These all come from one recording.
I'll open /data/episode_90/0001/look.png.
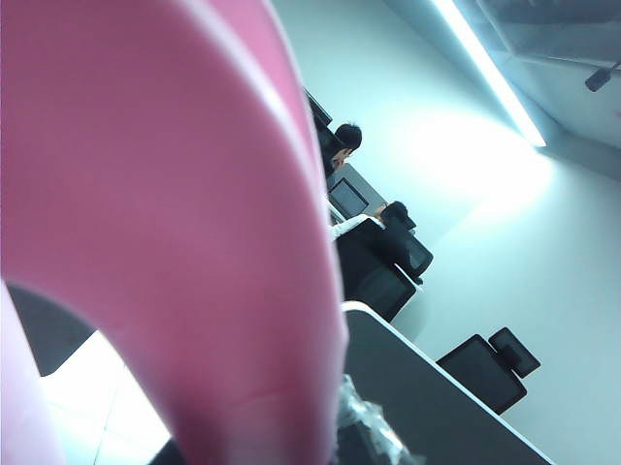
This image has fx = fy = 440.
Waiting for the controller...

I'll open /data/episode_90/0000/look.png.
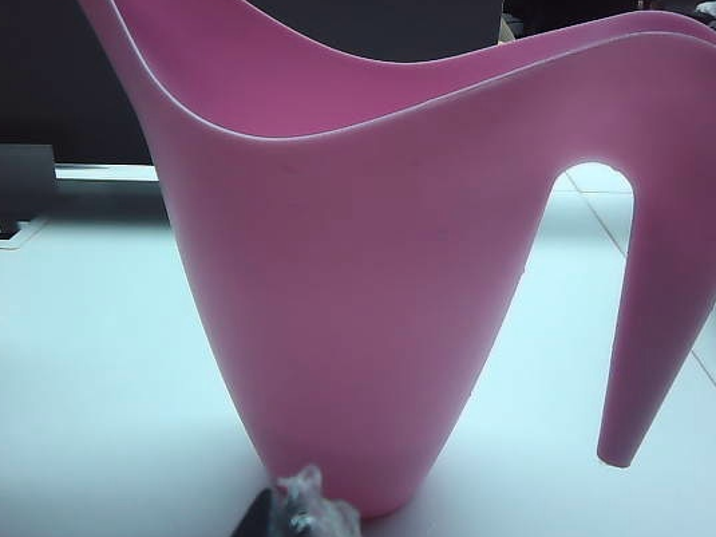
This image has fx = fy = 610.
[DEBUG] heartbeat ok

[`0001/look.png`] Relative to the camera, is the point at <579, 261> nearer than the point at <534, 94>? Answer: Yes
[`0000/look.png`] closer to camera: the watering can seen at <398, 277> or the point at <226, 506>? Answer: watering can seen at <398, 277>
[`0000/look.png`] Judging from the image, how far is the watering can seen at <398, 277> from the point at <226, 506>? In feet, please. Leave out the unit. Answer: 0.5
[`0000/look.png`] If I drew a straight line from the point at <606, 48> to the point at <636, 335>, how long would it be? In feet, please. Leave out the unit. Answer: 0.3
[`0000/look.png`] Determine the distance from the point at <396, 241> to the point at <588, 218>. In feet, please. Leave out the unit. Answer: 1.5
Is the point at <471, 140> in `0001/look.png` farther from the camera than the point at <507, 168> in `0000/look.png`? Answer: Yes
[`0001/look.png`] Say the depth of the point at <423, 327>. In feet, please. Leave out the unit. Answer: 10.8
